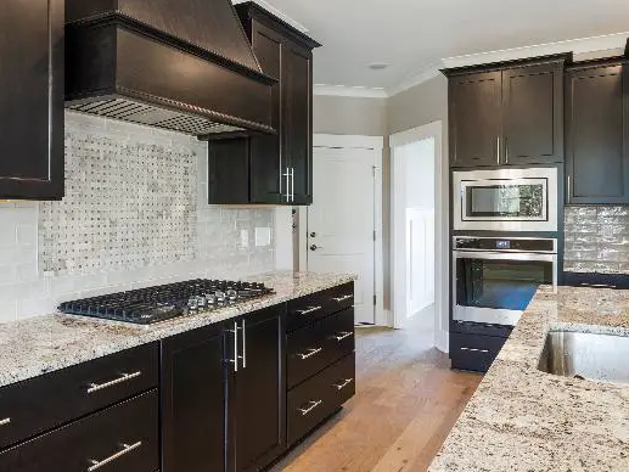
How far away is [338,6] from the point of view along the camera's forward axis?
3540 mm

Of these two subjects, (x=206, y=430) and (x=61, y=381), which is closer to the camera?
(x=61, y=381)

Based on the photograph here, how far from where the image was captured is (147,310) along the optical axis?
81.5 inches

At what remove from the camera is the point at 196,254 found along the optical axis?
121 inches

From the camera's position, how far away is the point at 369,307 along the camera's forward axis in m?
6.02

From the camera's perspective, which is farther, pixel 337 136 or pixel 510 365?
pixel 337 136

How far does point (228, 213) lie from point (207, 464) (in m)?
1.55

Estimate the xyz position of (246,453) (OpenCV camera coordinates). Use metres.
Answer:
(-0.31, 0.97, 2.48)

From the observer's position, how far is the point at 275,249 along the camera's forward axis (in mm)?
3825

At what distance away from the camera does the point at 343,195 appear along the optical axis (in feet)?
19.4

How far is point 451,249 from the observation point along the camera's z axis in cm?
448

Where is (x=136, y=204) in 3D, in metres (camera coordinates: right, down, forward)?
(-0.87, -0.15, 2.66)

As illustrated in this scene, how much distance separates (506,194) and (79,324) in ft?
10.8

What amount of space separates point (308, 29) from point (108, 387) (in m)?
3.05

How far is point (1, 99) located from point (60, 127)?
22cm

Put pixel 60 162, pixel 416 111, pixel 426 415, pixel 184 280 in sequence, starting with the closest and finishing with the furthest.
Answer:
1. pixel 60 162
2. pixel 184 280
3. pixel 426 415
4. pixel 416 111

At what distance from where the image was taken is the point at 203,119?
2522 mm

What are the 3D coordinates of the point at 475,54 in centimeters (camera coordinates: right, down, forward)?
(133, -151, 463)

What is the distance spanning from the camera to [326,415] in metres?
3.23

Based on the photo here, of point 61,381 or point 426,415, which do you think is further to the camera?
point 426,415

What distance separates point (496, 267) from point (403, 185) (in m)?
1.89

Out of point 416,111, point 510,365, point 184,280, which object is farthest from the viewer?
point 416,111

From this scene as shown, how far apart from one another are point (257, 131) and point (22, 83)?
1242 mm
